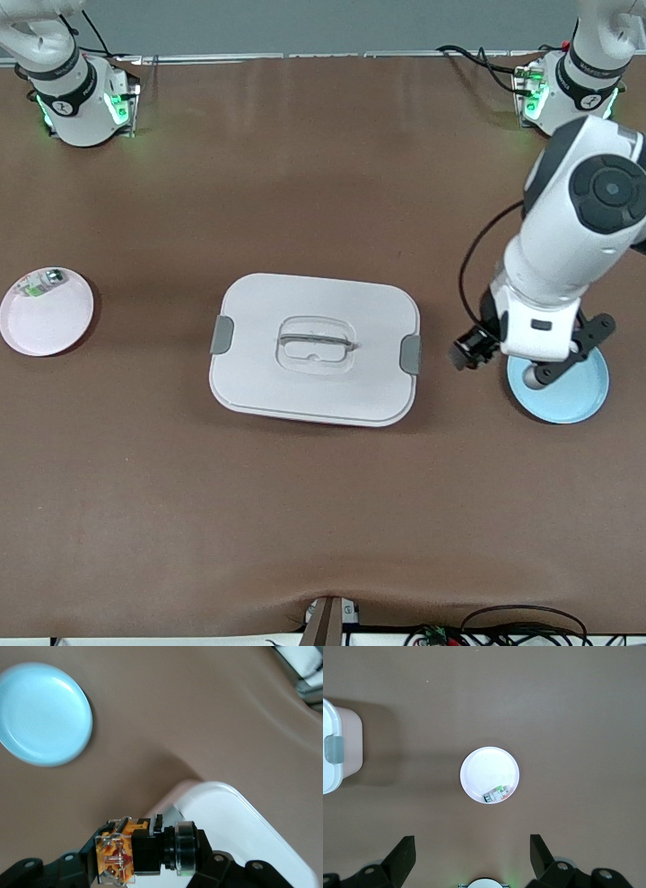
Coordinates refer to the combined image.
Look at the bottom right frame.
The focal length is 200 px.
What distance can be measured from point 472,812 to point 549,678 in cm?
48.0

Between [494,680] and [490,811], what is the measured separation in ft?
1.356

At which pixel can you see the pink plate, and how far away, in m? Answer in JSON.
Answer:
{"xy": [484, 767], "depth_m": 0.621}

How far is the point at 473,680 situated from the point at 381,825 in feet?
1.847

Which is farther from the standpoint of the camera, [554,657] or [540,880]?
[554,657]

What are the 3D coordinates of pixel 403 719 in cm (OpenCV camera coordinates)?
(-25.0, -14.6, 59.1)

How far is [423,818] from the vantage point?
0.660 m

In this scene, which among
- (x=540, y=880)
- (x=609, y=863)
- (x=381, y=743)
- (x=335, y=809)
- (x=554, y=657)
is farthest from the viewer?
(x=609, y=863)

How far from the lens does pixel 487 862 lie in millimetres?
697

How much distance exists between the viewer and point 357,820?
66.1 centimetres

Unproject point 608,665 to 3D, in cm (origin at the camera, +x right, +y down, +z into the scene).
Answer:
(35.6, -29.6, 55.9)

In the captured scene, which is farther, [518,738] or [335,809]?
[335,809]

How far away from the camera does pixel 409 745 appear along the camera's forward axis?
608 mm

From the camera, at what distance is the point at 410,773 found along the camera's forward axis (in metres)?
0.627

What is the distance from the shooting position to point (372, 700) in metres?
0.579

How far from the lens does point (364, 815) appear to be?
65.7 centimetres

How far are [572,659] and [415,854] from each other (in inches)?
24.88

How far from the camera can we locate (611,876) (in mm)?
92
